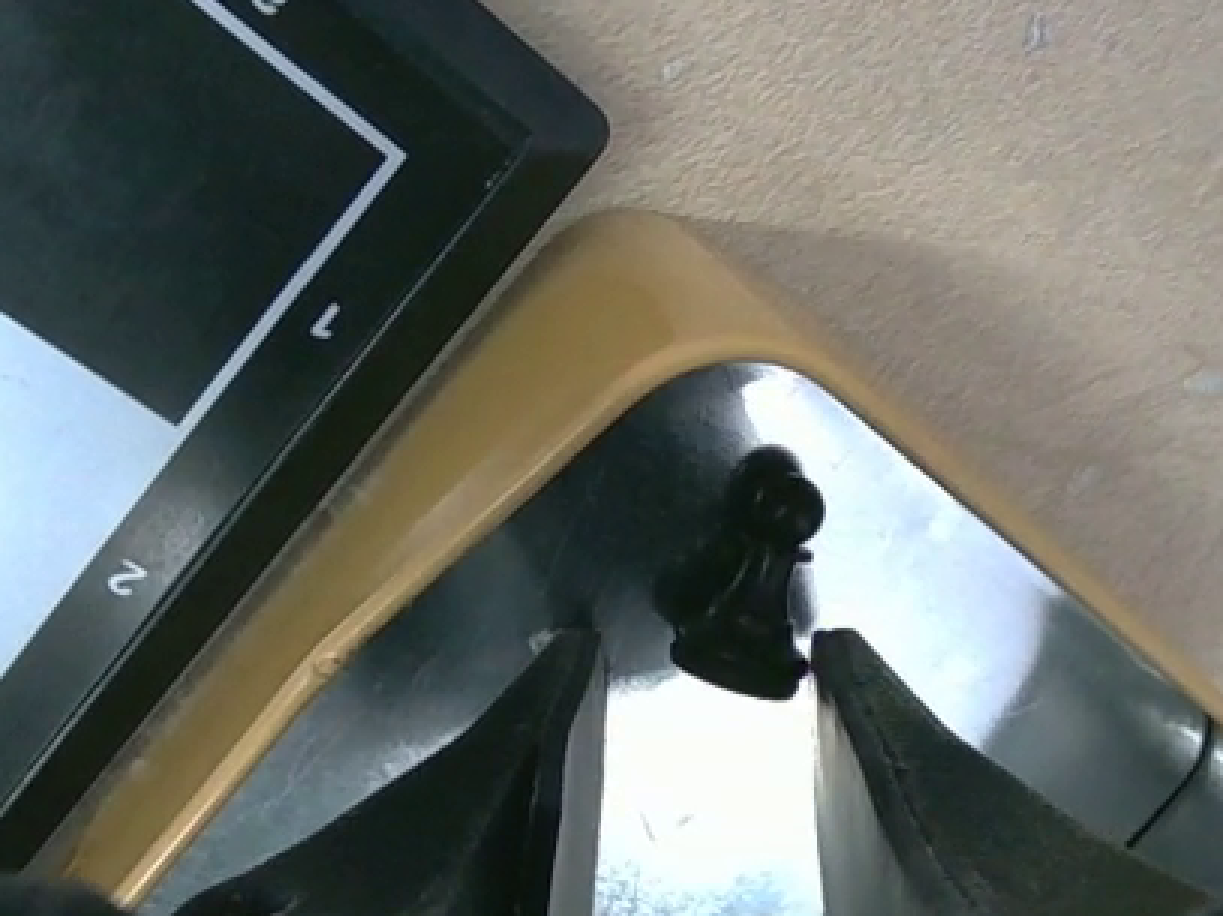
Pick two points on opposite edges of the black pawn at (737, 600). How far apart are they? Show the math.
Real size ≈ 2.8 cm
Endpoints: (727, 688), (755, 452)
Apparent size = √((755 − 727)² + (688 − 452)²) = 238 px
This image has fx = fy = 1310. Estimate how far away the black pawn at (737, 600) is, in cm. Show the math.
Distance from the camera = focal length × real size ÷ apparent size = 1310 × 2.8 ÷ 238 = 15.4 cm
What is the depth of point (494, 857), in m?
0.085
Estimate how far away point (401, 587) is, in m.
0.121
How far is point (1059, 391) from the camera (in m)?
0.157
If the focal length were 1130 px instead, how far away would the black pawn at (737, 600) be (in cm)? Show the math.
Distance from the camera = focal length × real size ÷ apparent size = 1130 × 2.8 ÷ 238 = 13.3 cm
